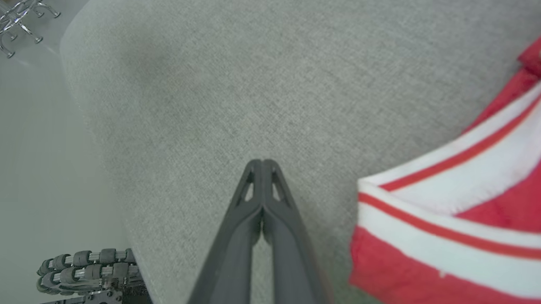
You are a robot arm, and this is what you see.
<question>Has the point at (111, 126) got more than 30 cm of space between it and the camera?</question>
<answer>No.</answer>
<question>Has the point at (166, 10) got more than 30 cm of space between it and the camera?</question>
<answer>No.</answer>
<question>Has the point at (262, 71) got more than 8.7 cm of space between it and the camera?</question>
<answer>Yes.</answer>
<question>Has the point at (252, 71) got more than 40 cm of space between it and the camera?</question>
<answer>No.</answer>
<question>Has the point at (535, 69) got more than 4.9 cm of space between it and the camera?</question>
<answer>Yes.</answer>
